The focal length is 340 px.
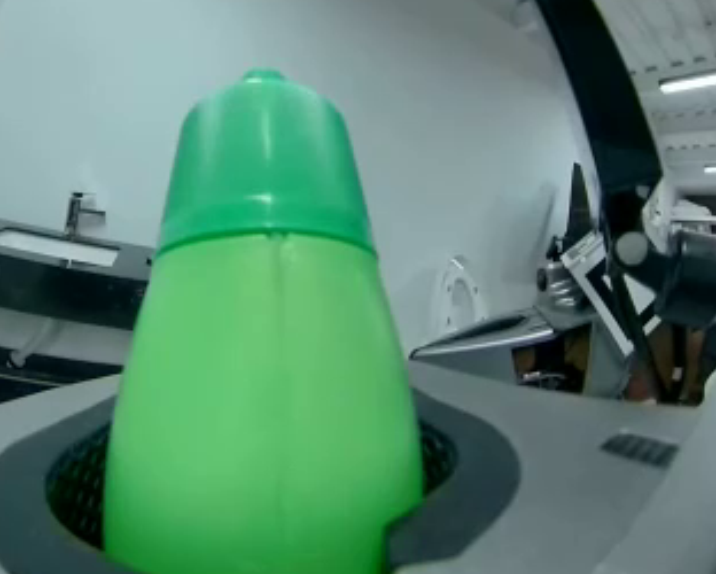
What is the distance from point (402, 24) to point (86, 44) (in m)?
1.593

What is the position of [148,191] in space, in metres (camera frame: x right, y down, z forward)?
(-0.793, -0.337, 1.122)

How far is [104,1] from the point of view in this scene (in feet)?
2.529

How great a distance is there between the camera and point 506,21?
205.9 centimetres

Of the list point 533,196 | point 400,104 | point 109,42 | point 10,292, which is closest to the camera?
point 10,292

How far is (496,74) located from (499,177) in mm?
686

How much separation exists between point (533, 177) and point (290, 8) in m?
2.099

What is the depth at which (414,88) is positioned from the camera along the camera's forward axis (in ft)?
5.549

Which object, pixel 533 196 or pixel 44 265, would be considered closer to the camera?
pixel 44 265

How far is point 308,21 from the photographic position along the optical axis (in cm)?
127.0

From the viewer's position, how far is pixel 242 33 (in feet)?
3.688

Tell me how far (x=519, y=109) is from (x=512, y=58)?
365mm

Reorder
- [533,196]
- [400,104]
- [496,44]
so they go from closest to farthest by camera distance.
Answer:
[400,104]
[496,44]
[533,196]

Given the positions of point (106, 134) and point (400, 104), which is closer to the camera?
point (106, 134)

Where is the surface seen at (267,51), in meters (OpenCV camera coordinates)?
(-0.340, -0.990, 1.208)

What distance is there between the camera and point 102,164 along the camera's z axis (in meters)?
0.990

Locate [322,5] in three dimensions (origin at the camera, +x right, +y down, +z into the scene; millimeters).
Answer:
(-86, -1293, 1282)

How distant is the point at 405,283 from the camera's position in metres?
1.965

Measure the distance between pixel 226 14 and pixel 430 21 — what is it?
121.8 cm

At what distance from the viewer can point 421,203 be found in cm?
189.0

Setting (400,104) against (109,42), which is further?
(400,104)

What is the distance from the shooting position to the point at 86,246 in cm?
93.1

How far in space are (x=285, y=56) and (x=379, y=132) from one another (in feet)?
1.969
